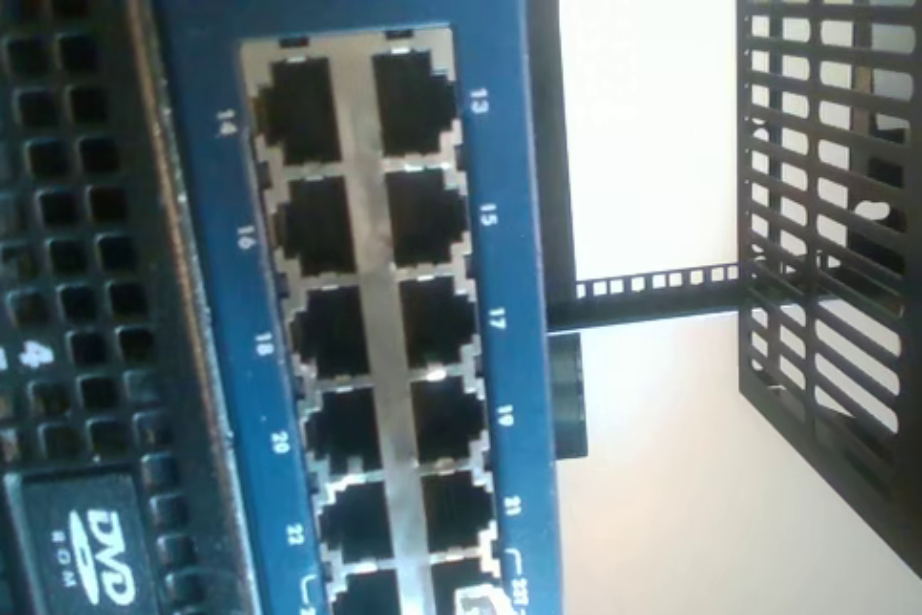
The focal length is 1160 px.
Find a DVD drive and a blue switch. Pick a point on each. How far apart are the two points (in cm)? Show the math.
DVD drive: pixel (104, 575), depth: about 15.0 cm
Blue switch: pixel (361, 344), depth: about 15.5 cm
Gap in the image plane: about 4.4 cm
Depth gap = 15.5 - 15.0 = 0.5 cm
Distance = sqrt(gap in the image plane^2 + depth gap^2) = sqrt(4.4^2 + 0.5^2) = 4.4 cm
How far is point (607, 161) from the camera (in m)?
2.658
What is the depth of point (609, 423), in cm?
297.5
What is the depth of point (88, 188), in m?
0.133
